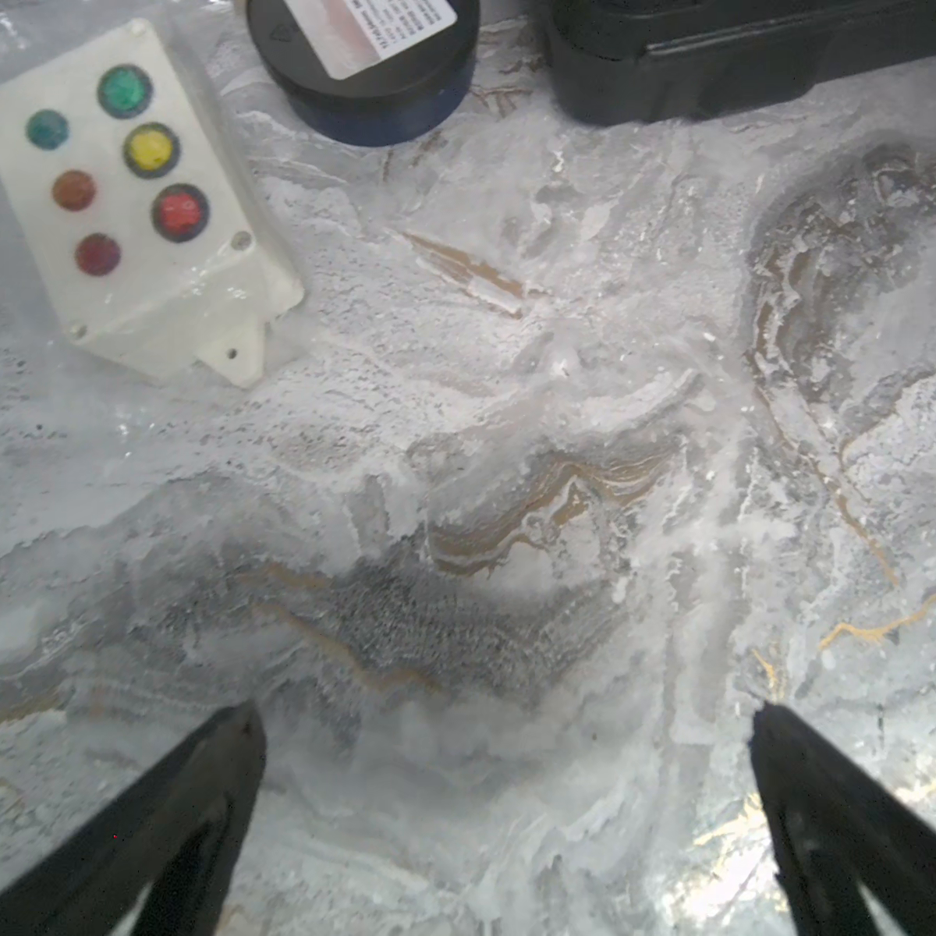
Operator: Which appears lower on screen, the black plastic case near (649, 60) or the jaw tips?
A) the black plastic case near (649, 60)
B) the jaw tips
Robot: B)
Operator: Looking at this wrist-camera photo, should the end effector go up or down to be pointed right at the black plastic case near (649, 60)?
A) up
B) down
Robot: A)
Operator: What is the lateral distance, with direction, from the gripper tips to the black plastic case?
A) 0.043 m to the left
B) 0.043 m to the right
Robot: B)
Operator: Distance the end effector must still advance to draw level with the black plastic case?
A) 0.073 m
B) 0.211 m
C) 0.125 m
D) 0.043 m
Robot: C)
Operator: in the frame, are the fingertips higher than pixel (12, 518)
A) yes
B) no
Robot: B)
